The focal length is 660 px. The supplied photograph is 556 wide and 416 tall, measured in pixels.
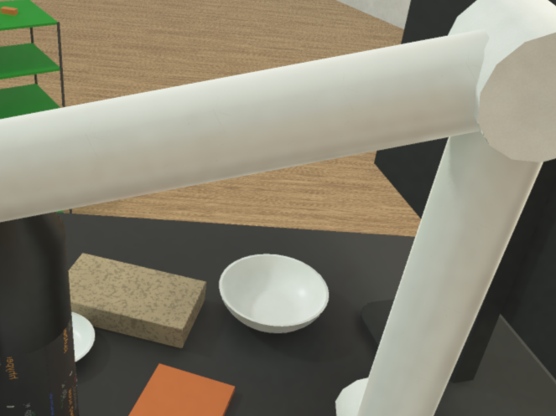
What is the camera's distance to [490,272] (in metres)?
0.34

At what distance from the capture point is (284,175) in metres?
2.59

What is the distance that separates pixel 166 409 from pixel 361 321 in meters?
0.26

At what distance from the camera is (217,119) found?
0.27 meters

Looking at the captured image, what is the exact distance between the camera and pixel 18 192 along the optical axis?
27.1cm

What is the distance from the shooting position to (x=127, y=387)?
0.65 meters

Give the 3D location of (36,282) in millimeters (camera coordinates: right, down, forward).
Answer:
(-166, 51, 445)

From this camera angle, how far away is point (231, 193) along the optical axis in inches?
95.71

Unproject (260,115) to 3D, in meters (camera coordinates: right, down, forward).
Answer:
(-0.007, -0.039, 0.273)

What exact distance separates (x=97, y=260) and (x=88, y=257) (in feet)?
0.04

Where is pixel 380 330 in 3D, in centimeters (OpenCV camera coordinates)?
(11.6, 14.0, 75.3)

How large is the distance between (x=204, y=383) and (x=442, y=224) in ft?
1.31

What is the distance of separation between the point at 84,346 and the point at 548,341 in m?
0.45

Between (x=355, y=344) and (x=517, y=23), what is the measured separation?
51.9 cm

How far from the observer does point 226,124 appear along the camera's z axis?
27.2 cm

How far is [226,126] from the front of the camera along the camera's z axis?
0.27 meters

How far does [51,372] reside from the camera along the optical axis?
0.50 meters

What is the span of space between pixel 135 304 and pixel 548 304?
41.4 centimetres
